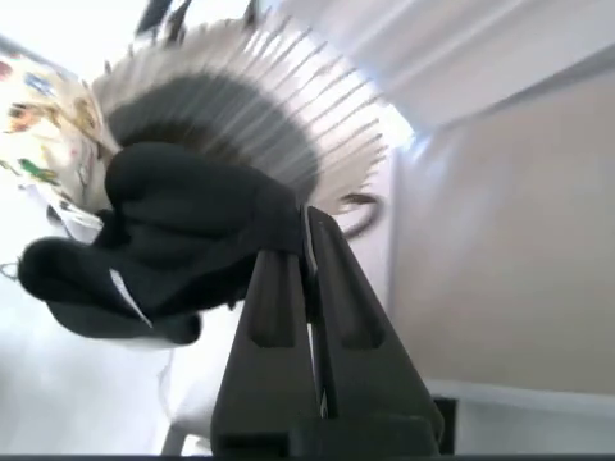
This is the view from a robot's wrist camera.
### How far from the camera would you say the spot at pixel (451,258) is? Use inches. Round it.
46 inches

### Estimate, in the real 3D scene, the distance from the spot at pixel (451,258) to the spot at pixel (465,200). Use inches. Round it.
7 inches

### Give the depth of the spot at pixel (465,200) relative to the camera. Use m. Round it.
1.23 meters

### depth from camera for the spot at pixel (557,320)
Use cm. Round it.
96 centimeters

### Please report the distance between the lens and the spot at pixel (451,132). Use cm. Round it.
136 centimeters

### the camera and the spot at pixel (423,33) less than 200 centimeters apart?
Yes

